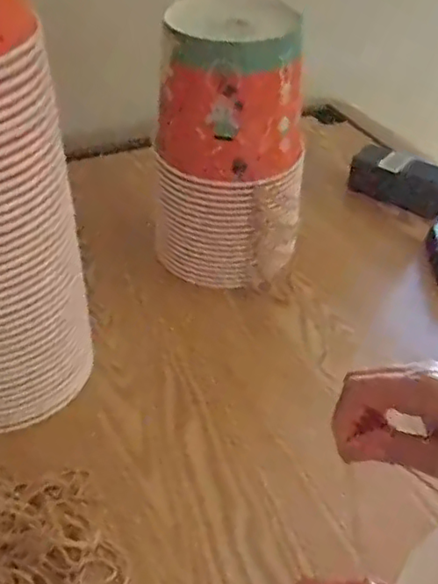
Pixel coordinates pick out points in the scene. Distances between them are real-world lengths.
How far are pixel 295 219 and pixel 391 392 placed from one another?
0.42 meters

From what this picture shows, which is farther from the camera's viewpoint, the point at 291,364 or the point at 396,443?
the point at 291,364

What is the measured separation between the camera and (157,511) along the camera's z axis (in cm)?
49.2

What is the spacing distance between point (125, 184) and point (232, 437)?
58.5cm

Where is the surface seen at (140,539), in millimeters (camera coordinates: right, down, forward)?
(-59, 186, 473)

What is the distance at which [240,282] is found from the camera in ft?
2.31

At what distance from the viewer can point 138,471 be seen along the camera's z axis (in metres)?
0.52

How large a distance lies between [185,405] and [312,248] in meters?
0.26

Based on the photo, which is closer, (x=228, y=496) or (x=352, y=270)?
(x=228, y=496)

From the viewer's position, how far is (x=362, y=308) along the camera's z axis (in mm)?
690

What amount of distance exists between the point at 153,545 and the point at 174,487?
5.2 cm

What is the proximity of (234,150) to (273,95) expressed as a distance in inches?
2.44

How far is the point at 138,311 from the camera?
66.8cm

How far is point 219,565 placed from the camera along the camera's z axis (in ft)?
1.51

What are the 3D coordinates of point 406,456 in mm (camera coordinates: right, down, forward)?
(103, 90, 344)

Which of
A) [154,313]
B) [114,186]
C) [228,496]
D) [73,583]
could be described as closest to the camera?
[73,583]

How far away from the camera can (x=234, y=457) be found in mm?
539

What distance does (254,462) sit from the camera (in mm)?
535

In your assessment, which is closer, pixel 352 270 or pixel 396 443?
pixel 396 443

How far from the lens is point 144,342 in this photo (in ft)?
2.09

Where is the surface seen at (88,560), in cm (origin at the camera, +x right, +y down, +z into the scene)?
(-9.4, 19.3, 45.4)

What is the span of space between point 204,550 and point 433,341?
346mm

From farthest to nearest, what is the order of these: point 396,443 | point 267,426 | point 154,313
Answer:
point 154,313
point 267,426
point 396,443
